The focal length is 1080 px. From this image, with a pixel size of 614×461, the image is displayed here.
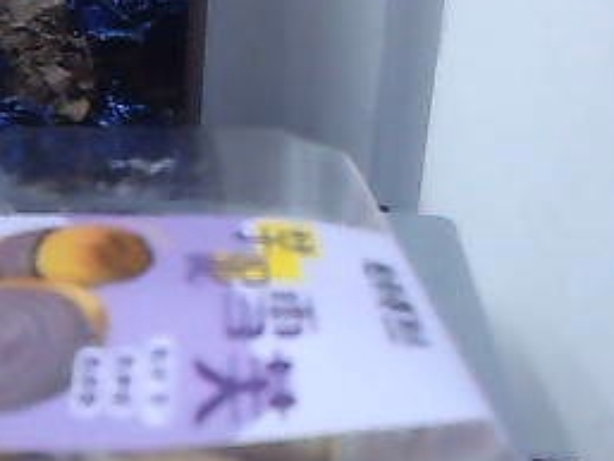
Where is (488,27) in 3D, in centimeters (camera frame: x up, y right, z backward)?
(9.3, 8.2, -50.1)

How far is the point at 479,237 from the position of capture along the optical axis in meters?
0.548

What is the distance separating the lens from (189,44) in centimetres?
55.5

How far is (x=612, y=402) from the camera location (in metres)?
0.595

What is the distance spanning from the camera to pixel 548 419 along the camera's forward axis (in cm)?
59.9

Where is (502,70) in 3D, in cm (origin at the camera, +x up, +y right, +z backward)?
(7.4, 9.0, -51.0)

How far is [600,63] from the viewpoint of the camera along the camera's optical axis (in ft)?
1.674

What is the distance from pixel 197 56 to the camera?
561 mm

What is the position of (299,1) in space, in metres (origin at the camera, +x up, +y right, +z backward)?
(0.145, -0.004, -0.681)

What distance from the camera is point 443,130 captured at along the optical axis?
522mm

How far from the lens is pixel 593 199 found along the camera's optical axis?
541 mm

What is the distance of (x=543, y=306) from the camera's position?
568mm
